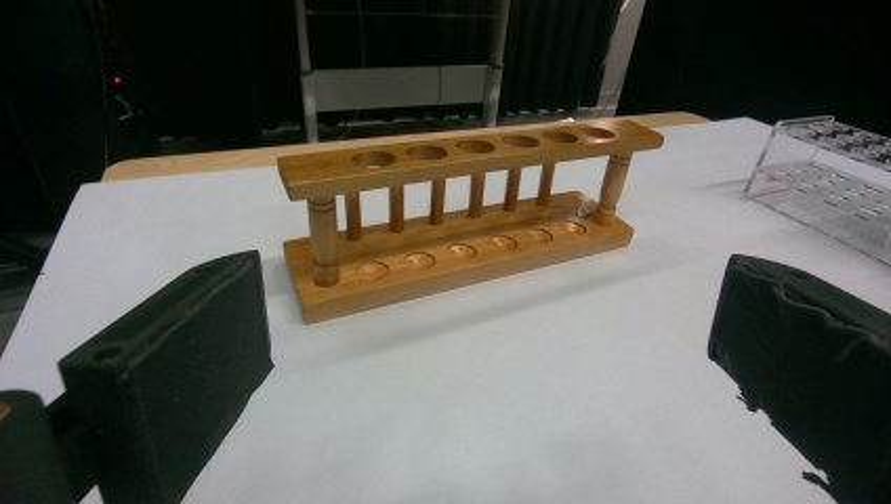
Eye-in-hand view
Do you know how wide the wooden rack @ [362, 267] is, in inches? It's about 3.5 in across.
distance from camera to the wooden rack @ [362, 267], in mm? 277 mm.
